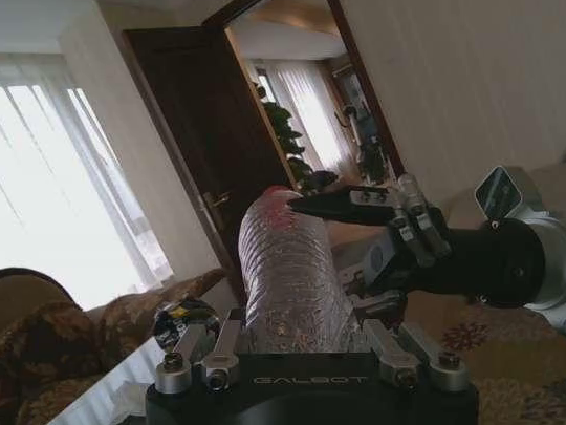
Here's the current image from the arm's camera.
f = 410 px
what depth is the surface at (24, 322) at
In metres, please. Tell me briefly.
Around 1.5 meters.
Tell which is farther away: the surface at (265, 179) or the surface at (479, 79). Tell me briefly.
I'd go with the surface at (265, 179).
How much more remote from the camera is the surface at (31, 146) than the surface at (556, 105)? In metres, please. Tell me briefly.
Approximately 0.5 meters.
